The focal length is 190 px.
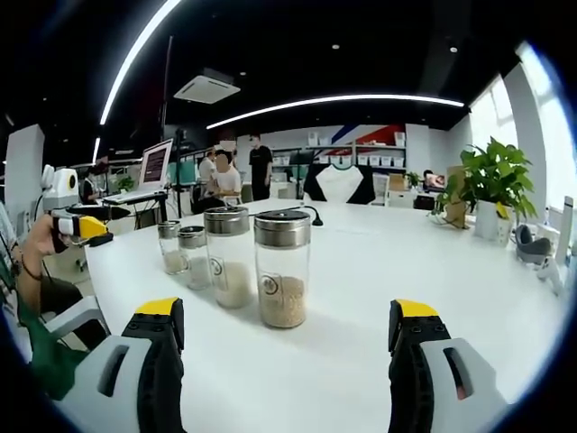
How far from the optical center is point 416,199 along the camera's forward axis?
8.192 ft

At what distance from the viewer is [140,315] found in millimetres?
63

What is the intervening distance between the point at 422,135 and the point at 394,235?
4912 millimetres

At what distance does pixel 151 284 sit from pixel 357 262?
1.210 feet

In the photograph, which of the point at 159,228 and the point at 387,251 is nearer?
the point at 159,228

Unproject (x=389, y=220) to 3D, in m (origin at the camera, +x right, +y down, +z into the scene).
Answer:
(0.410, 0.017, 0.677)

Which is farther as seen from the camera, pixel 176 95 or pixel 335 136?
pixel 335 136

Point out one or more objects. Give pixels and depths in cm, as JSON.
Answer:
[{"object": "laptop", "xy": [149, 171], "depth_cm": 78.5}]

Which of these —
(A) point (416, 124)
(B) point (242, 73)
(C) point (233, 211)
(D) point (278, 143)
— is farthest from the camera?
(D) point (278, 143)

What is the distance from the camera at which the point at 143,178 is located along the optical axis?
0.81m

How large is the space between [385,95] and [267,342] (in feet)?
12.63

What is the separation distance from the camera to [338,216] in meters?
0.75

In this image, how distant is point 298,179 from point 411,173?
2.30 metres

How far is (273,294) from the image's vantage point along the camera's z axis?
0.17 metres

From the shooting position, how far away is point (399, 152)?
3.99 meters

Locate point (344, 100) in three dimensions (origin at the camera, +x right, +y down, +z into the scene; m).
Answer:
(1.504, -2.982, 4.085)

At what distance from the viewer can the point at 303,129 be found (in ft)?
16.47

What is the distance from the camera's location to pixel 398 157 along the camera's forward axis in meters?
4.03
